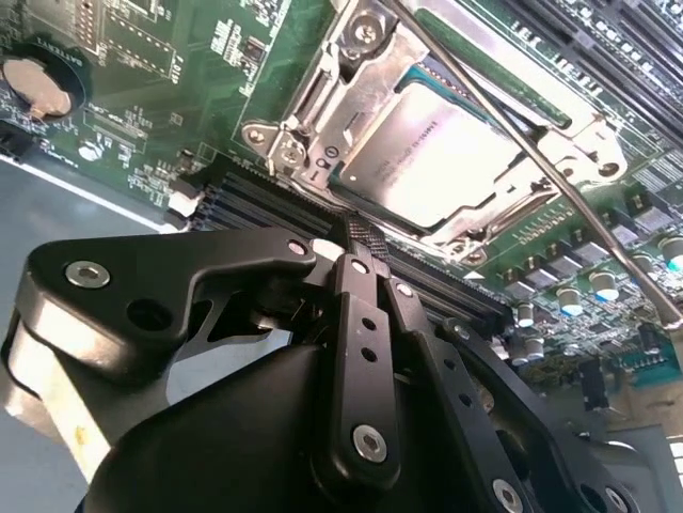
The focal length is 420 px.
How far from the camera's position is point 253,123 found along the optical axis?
5.32 inches

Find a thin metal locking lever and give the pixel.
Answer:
(575, 204)

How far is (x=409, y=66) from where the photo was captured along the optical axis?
105 mm

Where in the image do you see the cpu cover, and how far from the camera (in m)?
(320,103), 0.119 m

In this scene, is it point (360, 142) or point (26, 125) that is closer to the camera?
point (360, 142)

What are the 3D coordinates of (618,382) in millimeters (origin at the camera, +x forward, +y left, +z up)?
(205, -137, -62)

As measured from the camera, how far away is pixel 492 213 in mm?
140

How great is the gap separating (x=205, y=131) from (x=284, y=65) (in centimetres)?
4.0

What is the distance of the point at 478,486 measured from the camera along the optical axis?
63mm

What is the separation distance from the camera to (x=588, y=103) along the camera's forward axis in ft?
0.36

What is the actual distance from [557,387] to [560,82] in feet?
0.61

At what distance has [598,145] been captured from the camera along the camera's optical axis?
11.7 cm

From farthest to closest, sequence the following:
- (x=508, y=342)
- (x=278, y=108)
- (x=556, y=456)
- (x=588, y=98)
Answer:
(x=508, y=342), (x=278, y=108), (x=588, y=98), (x=556, y=456)

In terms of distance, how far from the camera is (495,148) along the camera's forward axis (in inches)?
4.67

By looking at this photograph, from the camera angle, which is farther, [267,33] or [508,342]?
[508,342]

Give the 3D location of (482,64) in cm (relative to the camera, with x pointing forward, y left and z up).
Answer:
(10.6, -3.6, 4.8)

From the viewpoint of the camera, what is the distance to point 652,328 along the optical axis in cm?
17.8

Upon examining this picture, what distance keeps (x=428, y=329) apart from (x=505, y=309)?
0.292ft

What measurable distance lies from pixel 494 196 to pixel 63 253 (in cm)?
11.5
